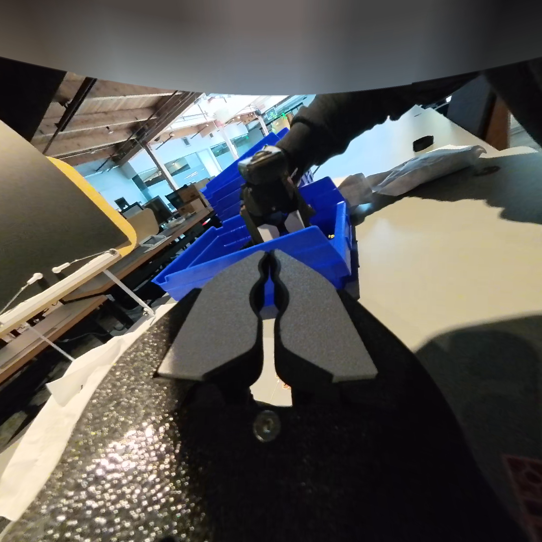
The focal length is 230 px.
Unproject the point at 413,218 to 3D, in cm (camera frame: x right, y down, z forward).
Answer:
(22.6, -8.4, 36.1)

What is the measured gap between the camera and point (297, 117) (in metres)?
0.374

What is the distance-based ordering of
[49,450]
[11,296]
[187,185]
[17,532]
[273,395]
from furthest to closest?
1. [187,185]
2. [11,296]
3. [49,450]
4. [273,395]
5. [17,532]

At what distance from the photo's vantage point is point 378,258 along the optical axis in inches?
12.49

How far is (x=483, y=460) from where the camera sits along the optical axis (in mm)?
126

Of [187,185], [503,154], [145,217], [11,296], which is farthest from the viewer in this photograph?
[187,185]

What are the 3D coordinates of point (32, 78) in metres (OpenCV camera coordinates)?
(-2.372, -1.914, 2.263)

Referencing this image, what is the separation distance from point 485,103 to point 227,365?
3.044 feet

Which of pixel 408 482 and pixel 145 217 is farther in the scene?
pixel 145 217

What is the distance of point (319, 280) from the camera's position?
0.100m

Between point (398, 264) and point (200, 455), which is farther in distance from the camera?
point (398, 264)

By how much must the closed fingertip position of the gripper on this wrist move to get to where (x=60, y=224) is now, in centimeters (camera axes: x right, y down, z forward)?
(-39.1, -7.5, 28.0)

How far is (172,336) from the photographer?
7.4 cm

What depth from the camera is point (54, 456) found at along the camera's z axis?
0.247m

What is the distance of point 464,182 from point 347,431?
485mm

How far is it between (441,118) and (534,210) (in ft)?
3.251

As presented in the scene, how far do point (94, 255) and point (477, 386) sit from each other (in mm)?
572

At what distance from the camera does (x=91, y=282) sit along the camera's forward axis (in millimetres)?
1771

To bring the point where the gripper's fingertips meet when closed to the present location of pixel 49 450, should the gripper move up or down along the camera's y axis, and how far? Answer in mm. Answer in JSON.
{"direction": "down", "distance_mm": 212}

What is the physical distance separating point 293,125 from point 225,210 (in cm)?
37.1

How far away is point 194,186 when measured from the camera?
259.8 centimetres

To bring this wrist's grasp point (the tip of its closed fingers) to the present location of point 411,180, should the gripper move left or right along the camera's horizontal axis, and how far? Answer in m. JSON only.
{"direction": "right", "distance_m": 0.261}

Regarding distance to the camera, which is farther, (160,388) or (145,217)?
(145,217)

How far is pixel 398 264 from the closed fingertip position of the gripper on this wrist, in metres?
0.219

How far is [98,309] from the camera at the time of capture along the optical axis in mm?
1581

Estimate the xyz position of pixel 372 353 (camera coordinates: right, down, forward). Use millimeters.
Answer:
(31, 25, 69)

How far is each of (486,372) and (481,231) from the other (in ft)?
0.628
